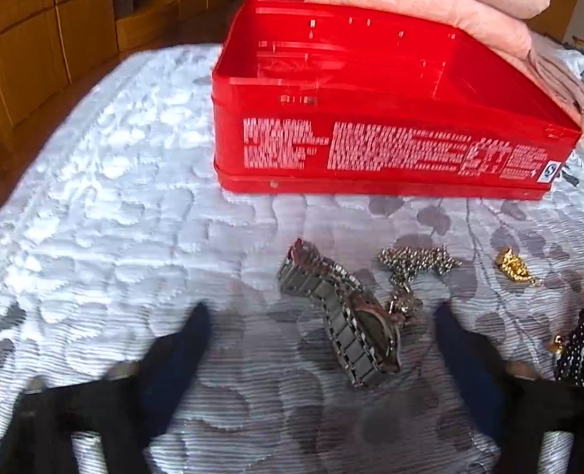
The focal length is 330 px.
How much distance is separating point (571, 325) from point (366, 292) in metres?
0.13

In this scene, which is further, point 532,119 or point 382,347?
point 532,119

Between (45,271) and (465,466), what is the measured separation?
216 mm

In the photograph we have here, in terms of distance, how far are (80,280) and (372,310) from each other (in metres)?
0.14

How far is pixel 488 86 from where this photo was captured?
0.26 metres

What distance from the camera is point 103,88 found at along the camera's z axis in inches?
10.47

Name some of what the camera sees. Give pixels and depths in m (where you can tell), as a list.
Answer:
- silver chain necklace (418,263)
- gold pendant (517,269): 0.157 m
- open red tin box (375,137): 0.156 m
- wooden cabinet (69,20)
- metal watch (348,320): 0.122 m

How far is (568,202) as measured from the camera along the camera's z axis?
205mm

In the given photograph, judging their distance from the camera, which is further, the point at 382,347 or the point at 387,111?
the point at 387,111

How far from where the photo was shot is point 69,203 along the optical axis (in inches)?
6.68

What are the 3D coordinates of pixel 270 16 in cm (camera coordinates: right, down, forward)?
(-2.8, -22.5, 28.5)

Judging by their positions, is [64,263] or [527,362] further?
[64,263]

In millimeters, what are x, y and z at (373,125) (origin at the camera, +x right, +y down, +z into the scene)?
(39, -54, 150)

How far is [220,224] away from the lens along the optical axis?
16.9cm

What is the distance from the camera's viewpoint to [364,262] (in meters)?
0.16

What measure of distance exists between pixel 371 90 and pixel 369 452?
15.1cm

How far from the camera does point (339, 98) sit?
0.14 metres

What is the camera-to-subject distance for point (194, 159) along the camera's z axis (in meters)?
0.20
